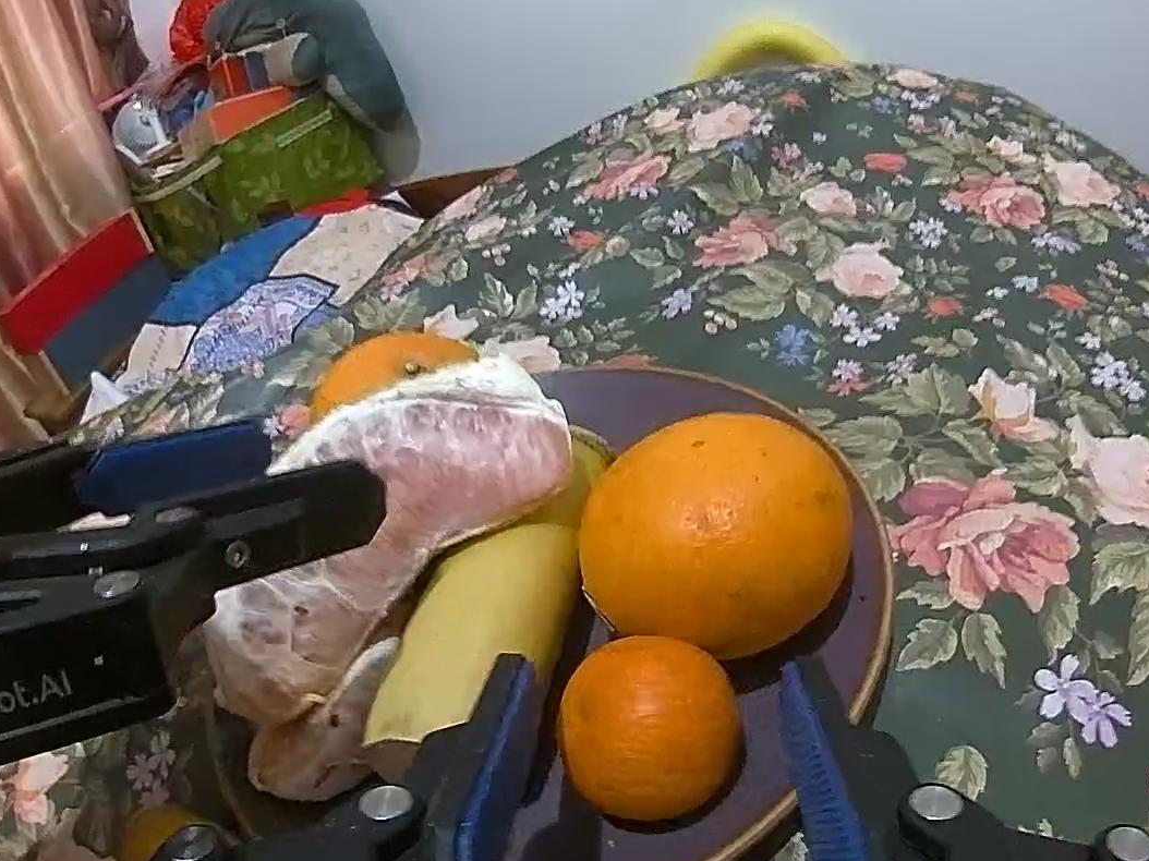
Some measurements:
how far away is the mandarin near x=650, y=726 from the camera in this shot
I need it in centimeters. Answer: Close to 11.5 cm.
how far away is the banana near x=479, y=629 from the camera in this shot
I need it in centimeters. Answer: Close to 14.0 cm.
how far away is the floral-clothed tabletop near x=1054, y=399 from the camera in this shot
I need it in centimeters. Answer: Close to 22.0 cm.
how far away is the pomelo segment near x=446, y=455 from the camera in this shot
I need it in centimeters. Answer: Close to 15.5 cm.
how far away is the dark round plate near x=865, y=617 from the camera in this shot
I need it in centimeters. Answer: Close to 14.6 cm.
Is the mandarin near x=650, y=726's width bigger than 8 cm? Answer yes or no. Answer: No
